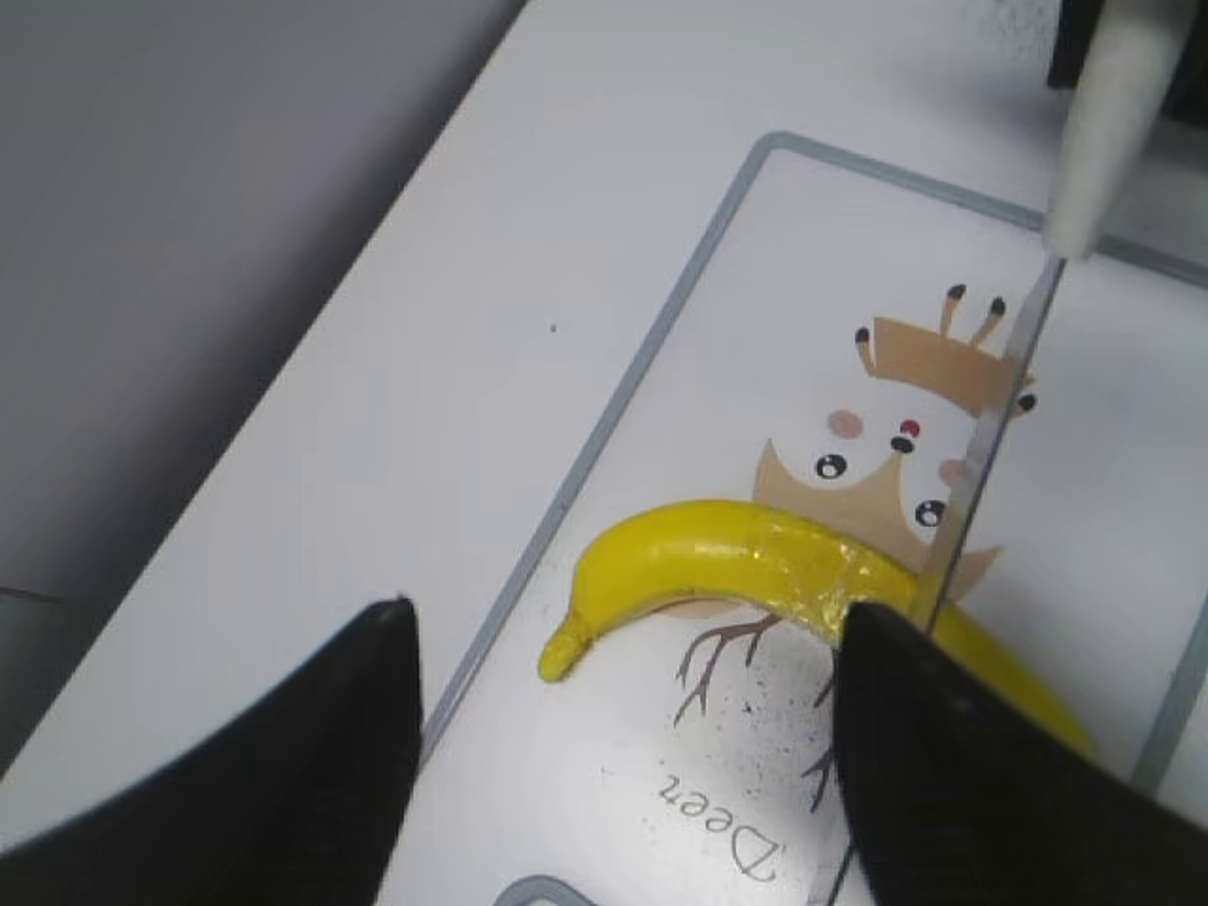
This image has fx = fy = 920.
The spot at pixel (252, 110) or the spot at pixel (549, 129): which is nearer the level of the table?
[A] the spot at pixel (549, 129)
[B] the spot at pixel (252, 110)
A
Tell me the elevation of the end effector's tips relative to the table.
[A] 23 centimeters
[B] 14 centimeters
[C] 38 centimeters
A
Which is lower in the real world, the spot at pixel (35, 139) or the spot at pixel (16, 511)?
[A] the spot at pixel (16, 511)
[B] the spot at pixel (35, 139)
A
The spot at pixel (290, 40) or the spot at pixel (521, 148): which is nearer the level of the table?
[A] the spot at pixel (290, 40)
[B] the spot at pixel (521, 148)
B
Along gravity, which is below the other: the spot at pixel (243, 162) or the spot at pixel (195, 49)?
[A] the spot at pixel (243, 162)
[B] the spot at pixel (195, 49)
A
